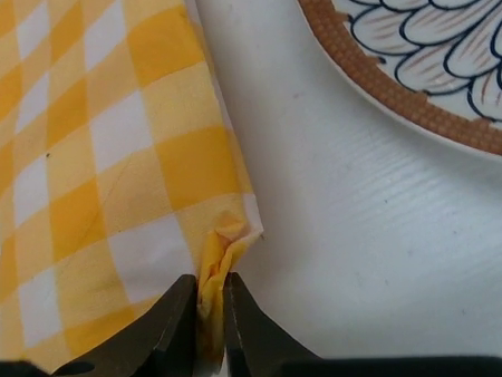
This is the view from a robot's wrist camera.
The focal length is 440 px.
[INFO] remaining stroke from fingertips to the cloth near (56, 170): 0.079 m
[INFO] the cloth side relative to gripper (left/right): left
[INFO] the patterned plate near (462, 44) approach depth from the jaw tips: 0.071 m
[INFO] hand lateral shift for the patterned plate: right by 0.092 m
